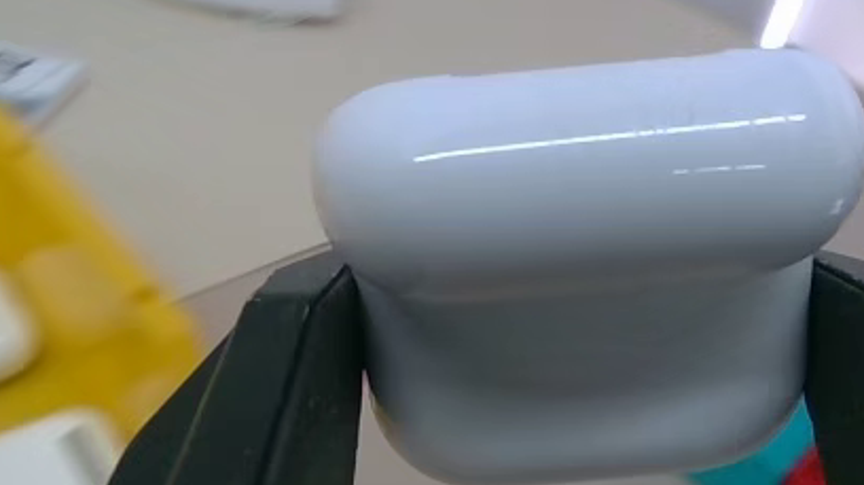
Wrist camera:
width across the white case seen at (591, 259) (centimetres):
5
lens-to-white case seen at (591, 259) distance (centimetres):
8
